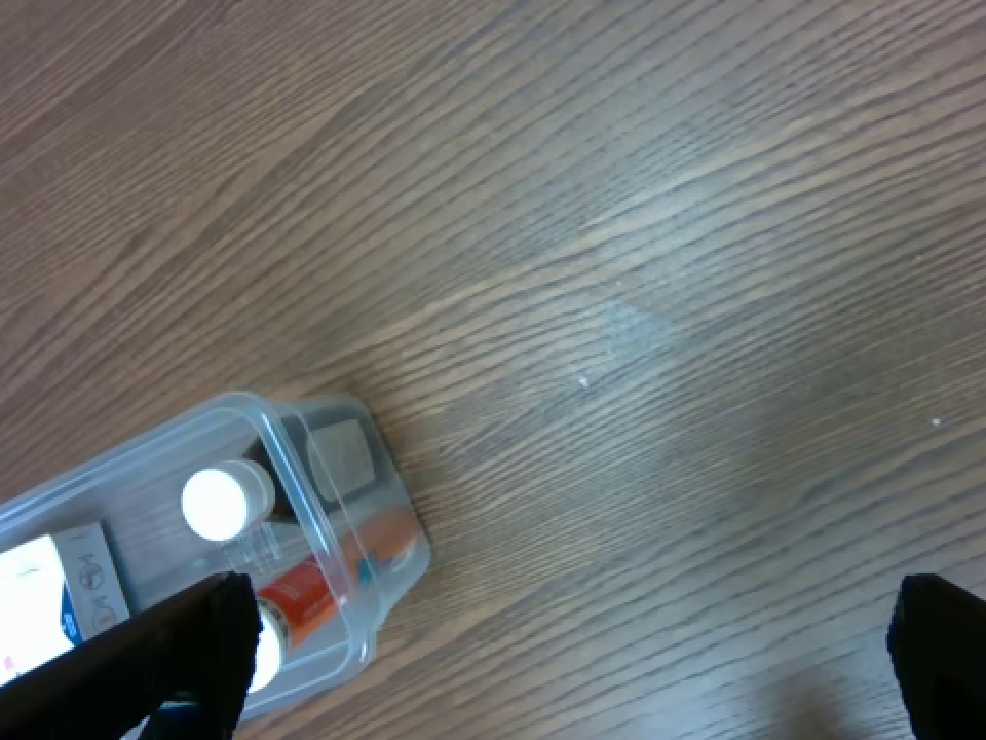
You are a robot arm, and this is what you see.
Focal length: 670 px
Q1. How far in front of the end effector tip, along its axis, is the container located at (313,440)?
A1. 7.6in

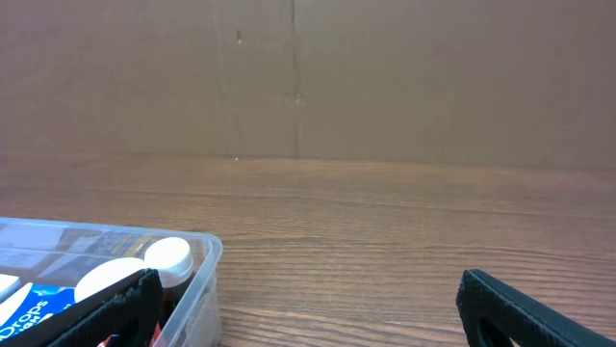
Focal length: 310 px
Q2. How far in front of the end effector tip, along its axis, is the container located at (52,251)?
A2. 6.4in

